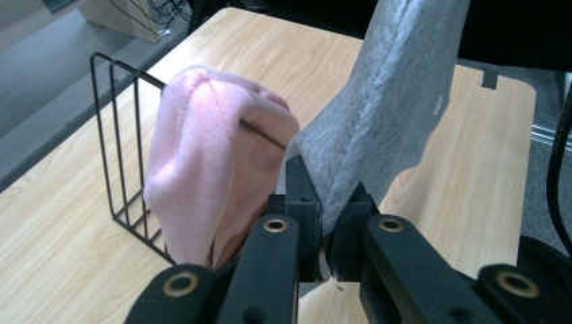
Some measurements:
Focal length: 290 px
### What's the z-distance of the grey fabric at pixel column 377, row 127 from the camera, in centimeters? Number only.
9.3

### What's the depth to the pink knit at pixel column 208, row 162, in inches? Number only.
7.6

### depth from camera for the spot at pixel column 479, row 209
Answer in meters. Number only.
0.344

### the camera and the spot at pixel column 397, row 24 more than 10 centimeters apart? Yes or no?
no

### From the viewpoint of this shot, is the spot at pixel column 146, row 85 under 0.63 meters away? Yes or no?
yes

